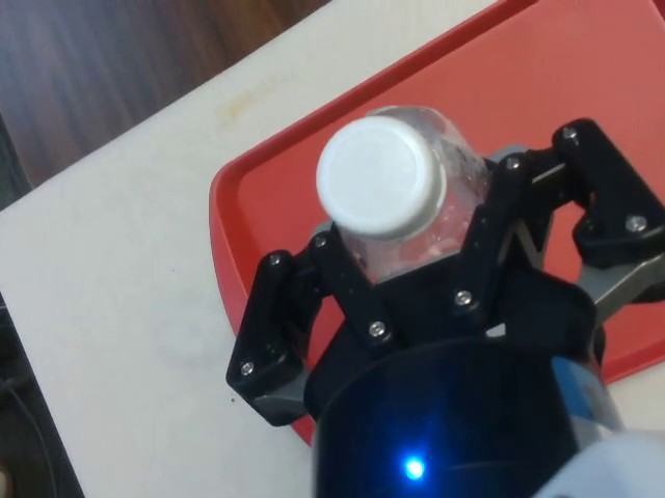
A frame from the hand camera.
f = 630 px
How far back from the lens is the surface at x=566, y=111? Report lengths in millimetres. 434 mm.
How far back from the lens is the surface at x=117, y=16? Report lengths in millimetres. 560 mm.
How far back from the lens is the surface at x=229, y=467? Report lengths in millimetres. 506 mm.
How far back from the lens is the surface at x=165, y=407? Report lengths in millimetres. 521 mm.
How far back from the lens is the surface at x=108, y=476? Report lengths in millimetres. 536 mm.
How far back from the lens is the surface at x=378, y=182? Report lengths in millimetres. 172 mm.
